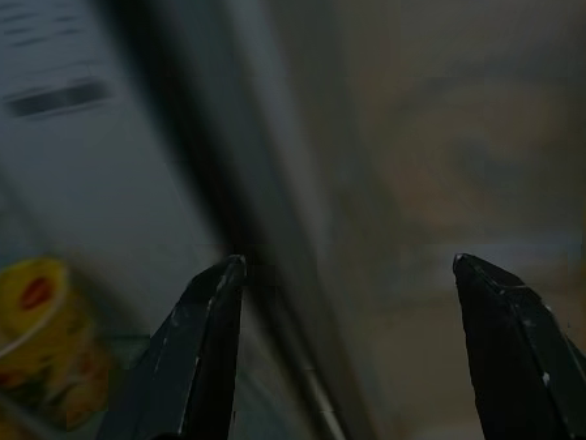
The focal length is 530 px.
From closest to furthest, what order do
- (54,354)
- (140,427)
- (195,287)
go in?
(140,427) < (195,287) < (54,354)

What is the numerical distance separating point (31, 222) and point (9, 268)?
40mm

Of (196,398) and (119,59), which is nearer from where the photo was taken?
(196,398)

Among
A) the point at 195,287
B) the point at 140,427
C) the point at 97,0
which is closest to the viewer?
the point at 140,427

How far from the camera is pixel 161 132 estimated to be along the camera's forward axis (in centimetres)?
33.3

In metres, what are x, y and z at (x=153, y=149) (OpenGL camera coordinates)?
(-0.086, 0.044, -0.338)

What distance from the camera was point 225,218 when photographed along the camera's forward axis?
0.371 m

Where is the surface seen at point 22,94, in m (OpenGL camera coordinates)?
(-0.161, 0.075, -0.326)

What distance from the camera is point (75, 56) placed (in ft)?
1.007

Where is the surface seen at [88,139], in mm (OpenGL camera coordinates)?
(-127, 50, -340)

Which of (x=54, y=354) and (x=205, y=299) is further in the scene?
(x=54, y=354)

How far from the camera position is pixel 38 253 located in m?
0.409

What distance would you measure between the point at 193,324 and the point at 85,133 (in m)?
0.288

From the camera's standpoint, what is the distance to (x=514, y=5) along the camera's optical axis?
1.011ft

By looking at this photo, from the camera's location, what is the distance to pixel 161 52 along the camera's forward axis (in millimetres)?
307

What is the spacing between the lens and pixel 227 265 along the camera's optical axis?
0.324 ft

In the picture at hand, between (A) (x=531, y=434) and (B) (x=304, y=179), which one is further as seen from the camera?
(B) (x=304, y=179)

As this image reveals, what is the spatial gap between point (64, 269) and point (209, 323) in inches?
13.48

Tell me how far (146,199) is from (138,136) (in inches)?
1.89

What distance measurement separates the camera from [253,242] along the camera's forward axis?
381mm

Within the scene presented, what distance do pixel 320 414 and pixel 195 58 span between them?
35.1 centimetres

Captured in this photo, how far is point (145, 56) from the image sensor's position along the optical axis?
0.309 m

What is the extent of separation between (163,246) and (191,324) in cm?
31.8
